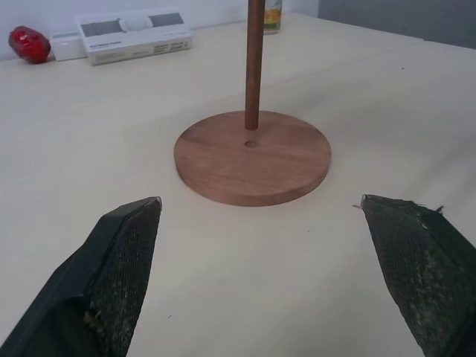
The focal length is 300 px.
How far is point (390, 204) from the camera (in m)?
0.086
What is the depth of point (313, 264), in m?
0.168
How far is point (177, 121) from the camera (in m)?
0.313
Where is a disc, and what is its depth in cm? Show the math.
Pixel: (271, 165)
Edge pixels: (175, 158), (329, 158)
Span in pixels = 329 - 175 = 154 px
True span ≈ 12.7 cm
Depth = focal length · true span / span in pixels = 300 · 12.7 / 154 = 24.7 cm
